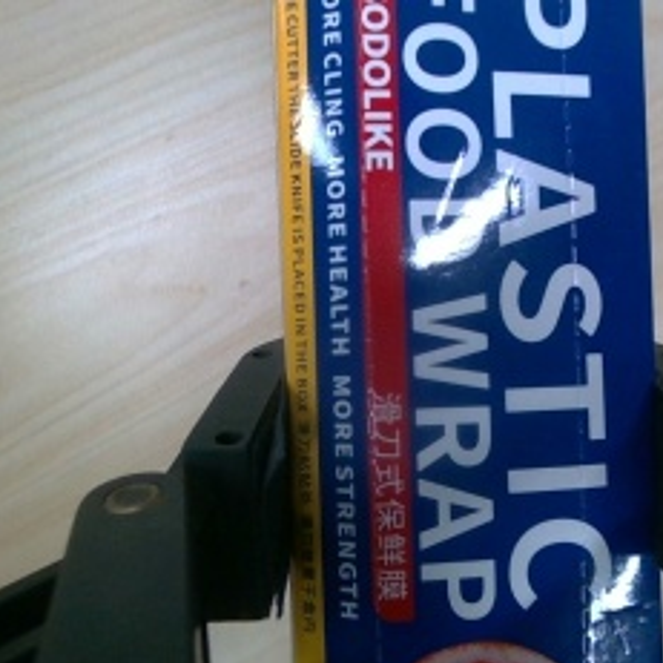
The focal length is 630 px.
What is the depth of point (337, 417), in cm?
8.4
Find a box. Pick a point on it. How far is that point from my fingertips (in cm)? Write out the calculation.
Where the fingertips would meet: at (452, 386), depth ≈ 11.4 cm
Box: at (463, 165), depth ≈ 8.6 cm
Ahead = object depth - fingertip depth = 8.6 - 11.4 = -2.8 cm
Right of the fingertips ≈ -0.1 cm
Down from the fingertips ≈ -3.2 cm
Distance = √(ahead² + right² + down²) = √((-2.8)² + (-0.1)² + (-3.2)²) = 4.3 cm
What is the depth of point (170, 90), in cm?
20.9
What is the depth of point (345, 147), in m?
0.086
